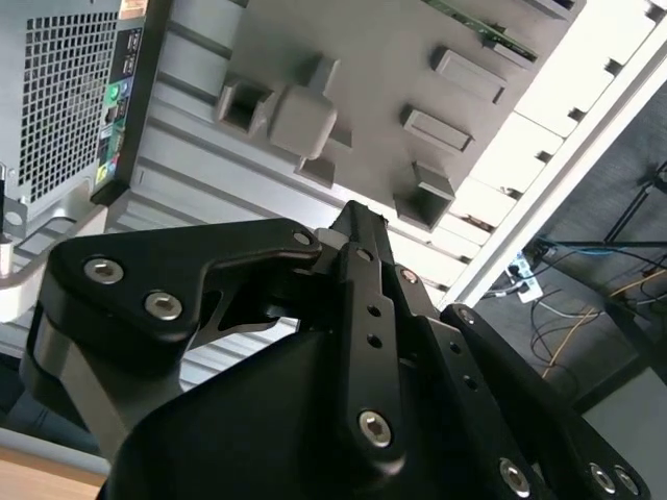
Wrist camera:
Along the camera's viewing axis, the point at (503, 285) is 1.43 m out.
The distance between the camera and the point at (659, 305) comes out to 1.41 m.
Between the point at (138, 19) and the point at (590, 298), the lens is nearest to the point at (138, 19).
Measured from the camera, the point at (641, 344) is 1.22 m away.
